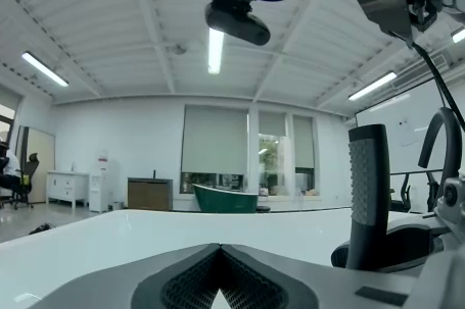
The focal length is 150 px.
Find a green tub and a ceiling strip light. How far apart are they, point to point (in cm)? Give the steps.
Green tub: pixel (232, 202), depth ≈ 262.9 cm
Ceiling strip light: pixel (217, 48), depth ≈ 180.8 cm
Gap in the image plane ≈ 226.7 cm
Depth gap = 262.9 − 180.8 = 82.1 cm
Total distance = √(gap in the image plane² + depth gap²) = √(226.7² + 82.1²) = 241.1 cm
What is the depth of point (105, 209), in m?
2.81
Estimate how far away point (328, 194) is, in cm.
359.1
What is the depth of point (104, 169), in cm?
278.5
